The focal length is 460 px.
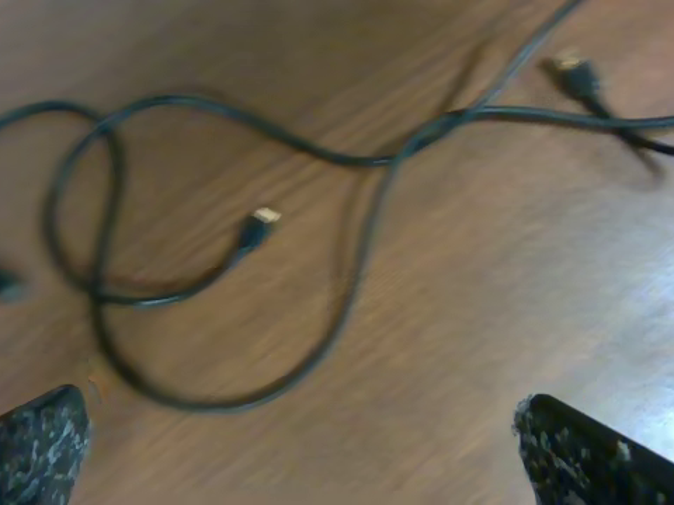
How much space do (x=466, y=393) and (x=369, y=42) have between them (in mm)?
231

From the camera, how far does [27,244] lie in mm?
272

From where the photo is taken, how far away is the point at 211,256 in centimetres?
26.8

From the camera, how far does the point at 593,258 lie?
264 mm

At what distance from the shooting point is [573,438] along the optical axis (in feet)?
0.268

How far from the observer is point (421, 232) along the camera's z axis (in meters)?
0.270

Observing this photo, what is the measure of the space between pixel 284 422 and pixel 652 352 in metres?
0.199

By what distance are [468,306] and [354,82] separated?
0.161 metres

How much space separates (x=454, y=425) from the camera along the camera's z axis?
0.786 feet

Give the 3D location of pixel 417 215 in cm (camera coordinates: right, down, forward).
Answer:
(4.7, -2.2, 27.3)

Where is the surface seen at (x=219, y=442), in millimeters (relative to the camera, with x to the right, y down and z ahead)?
(-63, 101, 239)

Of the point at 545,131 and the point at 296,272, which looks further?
the point at 545,131

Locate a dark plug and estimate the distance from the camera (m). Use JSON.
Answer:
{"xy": [0, 282], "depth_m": 0.265}

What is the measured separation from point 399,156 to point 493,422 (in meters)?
0.159

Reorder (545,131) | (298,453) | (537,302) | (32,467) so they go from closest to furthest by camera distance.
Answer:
(32,467)
(298,453)
(537,302)
(545,131)

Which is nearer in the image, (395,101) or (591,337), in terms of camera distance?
(591,337)

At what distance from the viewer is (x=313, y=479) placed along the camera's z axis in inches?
9.17

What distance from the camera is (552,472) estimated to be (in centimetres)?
8.8
